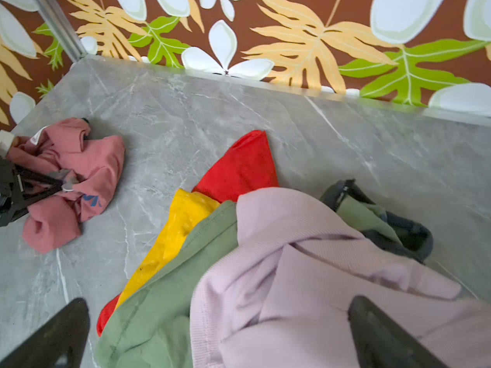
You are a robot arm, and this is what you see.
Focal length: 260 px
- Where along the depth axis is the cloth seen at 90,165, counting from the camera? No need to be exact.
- 0.45 m
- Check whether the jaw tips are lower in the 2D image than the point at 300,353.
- No
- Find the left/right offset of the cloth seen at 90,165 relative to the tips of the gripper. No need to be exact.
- Left: 0.21 m
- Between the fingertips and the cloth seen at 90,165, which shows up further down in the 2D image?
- The fingertips
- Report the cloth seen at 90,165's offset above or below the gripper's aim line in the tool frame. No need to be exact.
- Down: 0.12 m
